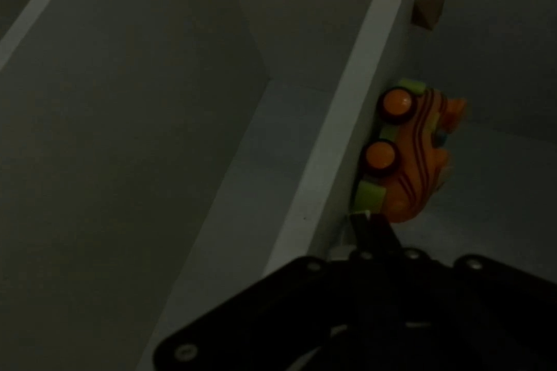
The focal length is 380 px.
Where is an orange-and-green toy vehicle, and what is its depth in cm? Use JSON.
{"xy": [405, 169], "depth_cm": 28.4}
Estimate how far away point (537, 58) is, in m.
0.467
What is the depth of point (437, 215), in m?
0.609
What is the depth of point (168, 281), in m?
0.605
